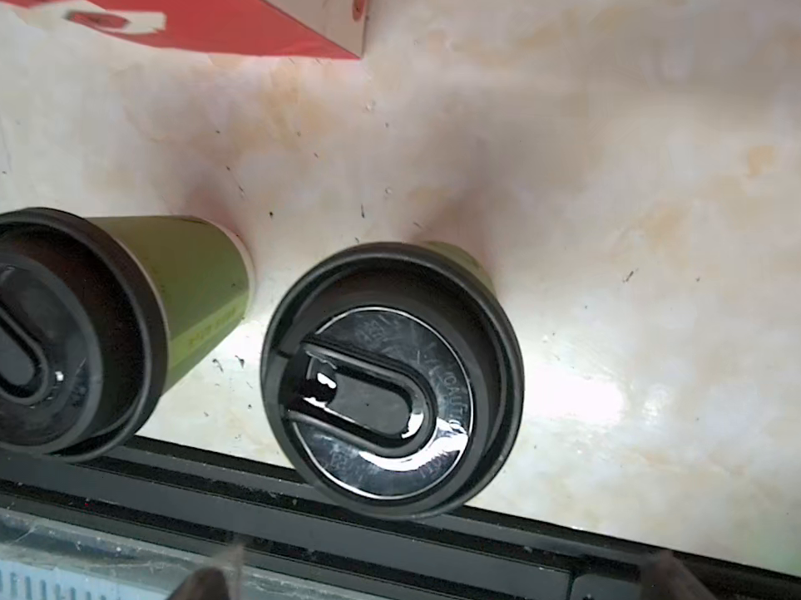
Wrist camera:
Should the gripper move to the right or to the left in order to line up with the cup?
Left
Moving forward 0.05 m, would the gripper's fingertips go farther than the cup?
No
